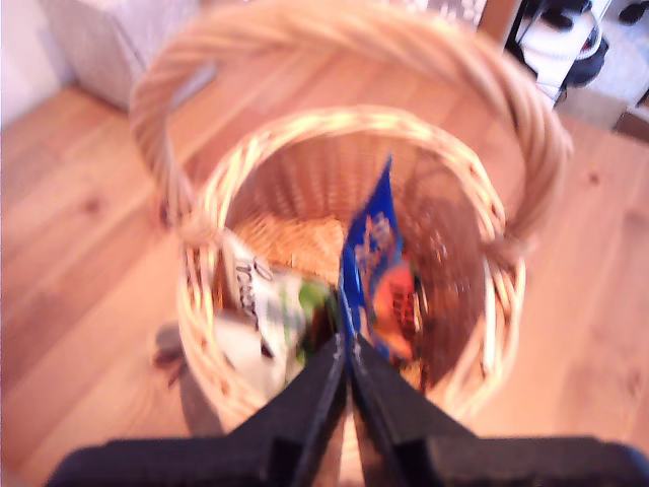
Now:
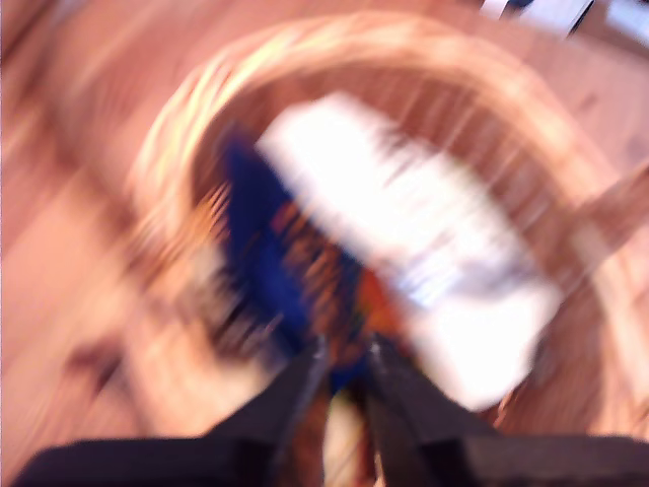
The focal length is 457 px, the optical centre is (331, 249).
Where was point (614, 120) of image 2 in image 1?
[615, 197]
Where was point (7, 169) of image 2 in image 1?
[127, 221]
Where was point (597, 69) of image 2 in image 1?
[604, 153]
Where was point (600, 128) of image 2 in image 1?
[602, 203]
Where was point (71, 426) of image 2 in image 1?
[151, 407]
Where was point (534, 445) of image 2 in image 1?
on the gripper
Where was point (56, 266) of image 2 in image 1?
[153, 291]
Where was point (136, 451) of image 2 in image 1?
on the gripper
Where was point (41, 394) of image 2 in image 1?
[133, 381]
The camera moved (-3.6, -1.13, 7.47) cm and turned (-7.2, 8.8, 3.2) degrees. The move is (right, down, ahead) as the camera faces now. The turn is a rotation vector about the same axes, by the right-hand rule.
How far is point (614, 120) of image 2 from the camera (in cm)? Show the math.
Match in image 1: (615, 197)
Lens distortion: small
Corrected for the turn = (615, 197) rotated by (7.2, -8.8, -3.2) degrees = (526, 131)
Disparity in x = 526 - 614 = -88 px
Pixels from centre = 526 - 331 = 195 px
Depth = (focal length * move right - pixels from centre * move ahead) / disparity = (457 * (-3.6) - 195 * 7.47) / (-88) = (-1645.2 - 1456.65) / (-88) = -3101.85 / (-88) = 35.2 cm
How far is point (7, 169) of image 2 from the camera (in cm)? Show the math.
Match in image 1: (127, 221)
Lens distortion: small
Corrected for the turn = (127, 221) rotated by (7.2, -8.8, -3.2) degrees = (29, 172)
Disparity in x = 29 - 7 = 22 px
Pixels from centre = 29 - 331 = -302 px
Depth = (focal length * move right - pixels from centre * move ahead) / disparity = (457 * (-3.6) - (-302) * 7.47) / 22 = (-1645.2 - (-2255.94)) / 22 = 610.74 / 22 = 27.8 cm
